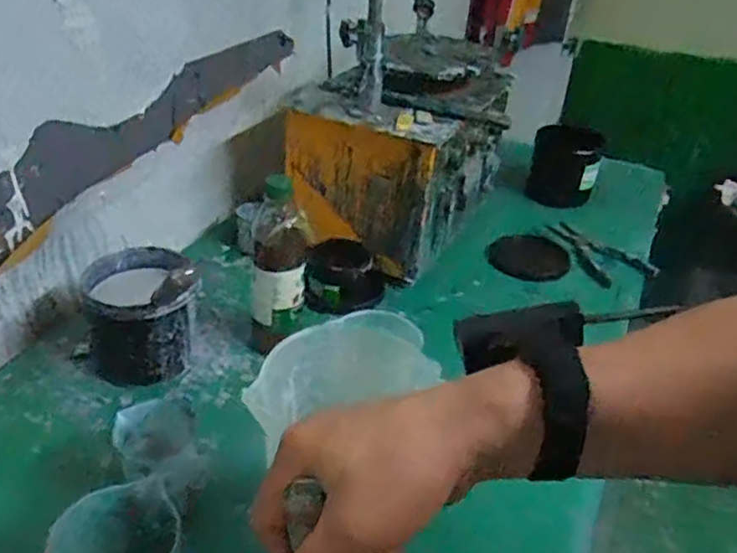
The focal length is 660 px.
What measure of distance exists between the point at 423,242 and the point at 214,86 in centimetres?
40.2

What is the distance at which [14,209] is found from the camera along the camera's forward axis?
743 millimetres

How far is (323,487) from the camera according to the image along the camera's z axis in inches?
12.36

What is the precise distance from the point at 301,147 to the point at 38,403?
48.1 centimetres

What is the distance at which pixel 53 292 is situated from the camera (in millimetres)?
824

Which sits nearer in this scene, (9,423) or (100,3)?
(9,423)

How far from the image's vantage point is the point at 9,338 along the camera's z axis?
2.552ft

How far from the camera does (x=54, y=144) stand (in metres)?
0.76

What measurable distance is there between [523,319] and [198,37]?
759mm

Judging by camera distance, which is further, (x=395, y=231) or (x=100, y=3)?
(x=395, y=231)

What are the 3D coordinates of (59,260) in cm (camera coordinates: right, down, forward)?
(-39.3, -2.0, 81.8)

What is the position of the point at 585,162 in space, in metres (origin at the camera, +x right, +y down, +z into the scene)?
(0.413, -0.216, 1.270)

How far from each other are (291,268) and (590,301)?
0.50 meters

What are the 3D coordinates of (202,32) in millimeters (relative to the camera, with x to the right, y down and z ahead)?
(-243, -356, 950)

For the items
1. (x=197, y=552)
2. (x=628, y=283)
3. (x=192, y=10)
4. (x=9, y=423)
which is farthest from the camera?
(x=628, y=283)

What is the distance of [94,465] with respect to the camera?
643 mm

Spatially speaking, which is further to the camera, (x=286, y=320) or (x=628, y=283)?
(x=628, y=283)

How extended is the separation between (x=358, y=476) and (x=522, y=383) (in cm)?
9.0

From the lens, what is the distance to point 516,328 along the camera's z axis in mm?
361

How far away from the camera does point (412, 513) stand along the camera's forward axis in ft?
1.00

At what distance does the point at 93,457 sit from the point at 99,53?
47.5 cm

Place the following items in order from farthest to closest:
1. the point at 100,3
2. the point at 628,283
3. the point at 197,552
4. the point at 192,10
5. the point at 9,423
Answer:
1. the point at 628,283
2. the point at 192,10
3. the point at 100,3
4. the point at 9,423
5. the point at 197,552

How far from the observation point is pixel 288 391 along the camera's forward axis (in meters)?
0.55
